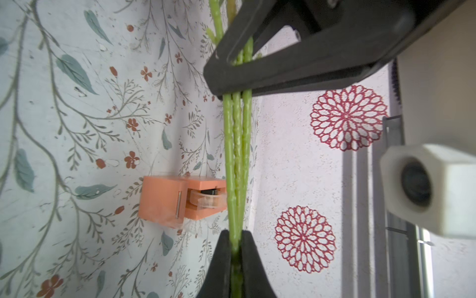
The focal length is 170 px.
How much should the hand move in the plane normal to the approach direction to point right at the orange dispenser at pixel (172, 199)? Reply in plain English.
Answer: The gripper should go 6.7 centimeters to the left and 3.5 centimeters down.
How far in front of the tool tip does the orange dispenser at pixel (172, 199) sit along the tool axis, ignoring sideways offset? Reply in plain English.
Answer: Approximately 6.8 centimeters.
